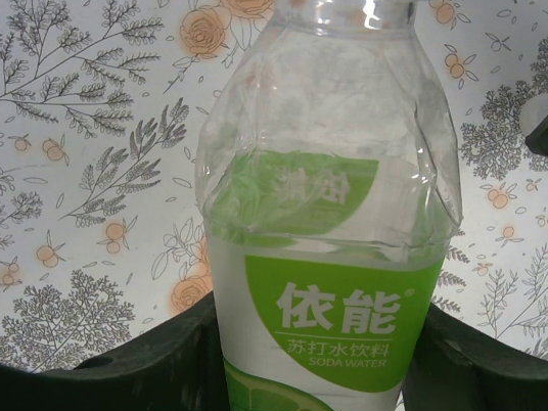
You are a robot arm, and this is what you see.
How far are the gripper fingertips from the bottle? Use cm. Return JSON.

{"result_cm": 6.8}

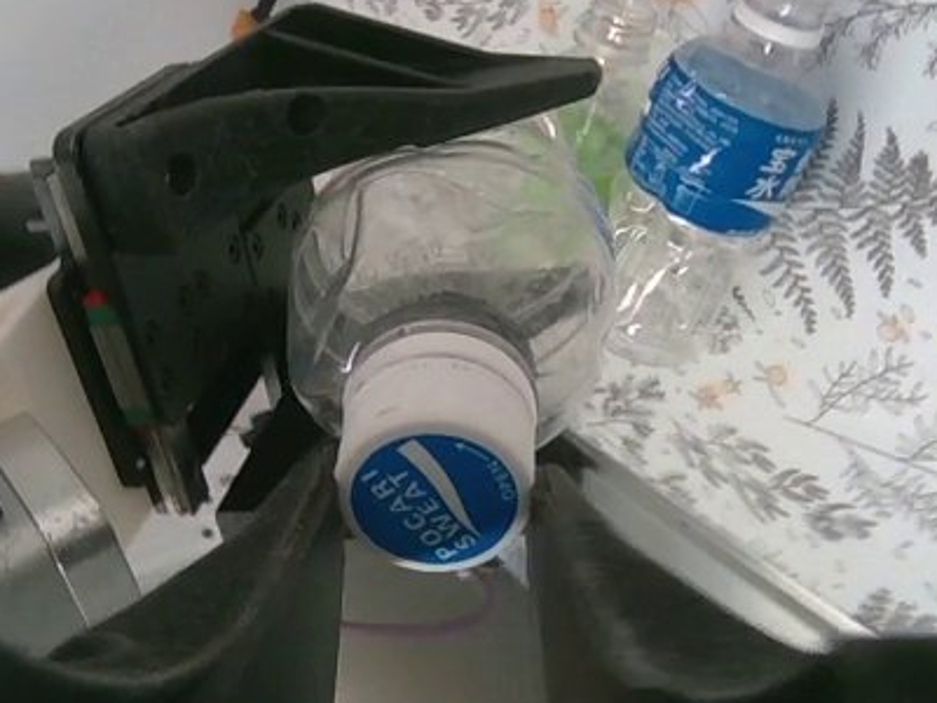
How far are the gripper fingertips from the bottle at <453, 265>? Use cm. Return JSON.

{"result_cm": 4.2}

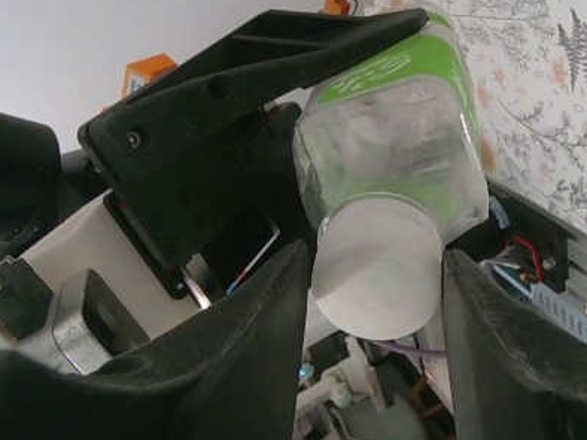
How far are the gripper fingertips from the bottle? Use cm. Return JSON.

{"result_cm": 3.1}

